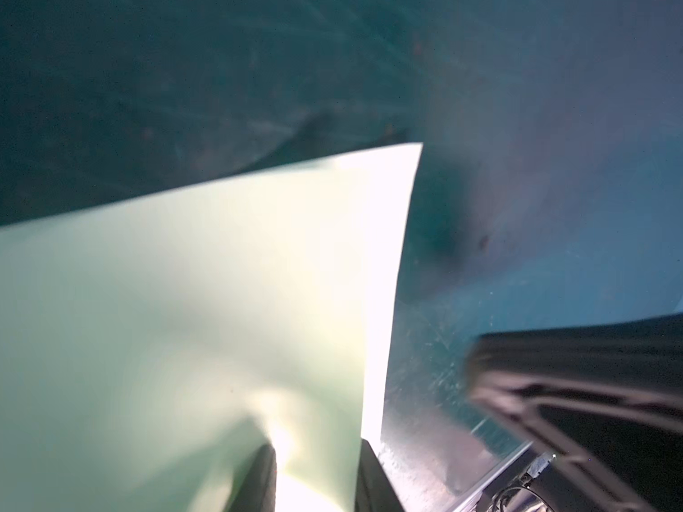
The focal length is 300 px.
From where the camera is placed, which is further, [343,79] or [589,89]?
[589,89]

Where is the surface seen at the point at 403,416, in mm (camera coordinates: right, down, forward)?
(28, 68, 137)

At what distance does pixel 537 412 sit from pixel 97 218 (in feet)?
0.339

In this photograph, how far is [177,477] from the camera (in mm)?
70

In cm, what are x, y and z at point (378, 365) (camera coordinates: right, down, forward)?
(1.2, 3.5, 10.4)

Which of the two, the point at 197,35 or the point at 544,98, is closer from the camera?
the point at 197,35

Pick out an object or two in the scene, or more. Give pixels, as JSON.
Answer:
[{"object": "paper", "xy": [122, 310]}]

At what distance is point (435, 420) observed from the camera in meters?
0.164

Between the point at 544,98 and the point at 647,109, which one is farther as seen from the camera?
the point at 647,109

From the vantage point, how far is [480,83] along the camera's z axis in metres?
0.076

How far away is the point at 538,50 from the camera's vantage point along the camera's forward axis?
0.083 m

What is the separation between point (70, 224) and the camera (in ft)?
0.133

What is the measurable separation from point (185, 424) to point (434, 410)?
0.126m

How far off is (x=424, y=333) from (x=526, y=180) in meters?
0.060

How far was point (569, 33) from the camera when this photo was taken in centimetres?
8.7

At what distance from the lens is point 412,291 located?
98 millimetres

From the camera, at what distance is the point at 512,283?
138mm

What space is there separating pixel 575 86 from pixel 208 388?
0.129 meters
